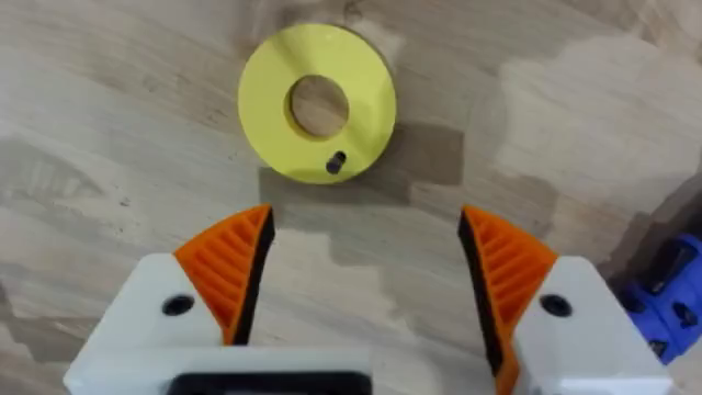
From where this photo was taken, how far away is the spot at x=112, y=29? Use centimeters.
22.8
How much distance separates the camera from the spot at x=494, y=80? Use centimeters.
22.9
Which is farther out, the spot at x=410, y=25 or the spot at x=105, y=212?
spot at x=105, y=212
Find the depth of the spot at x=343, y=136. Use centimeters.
22.9
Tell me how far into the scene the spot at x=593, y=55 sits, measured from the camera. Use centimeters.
22.1
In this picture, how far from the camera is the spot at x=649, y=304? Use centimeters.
23.9
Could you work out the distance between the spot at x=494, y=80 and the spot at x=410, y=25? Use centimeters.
5.7
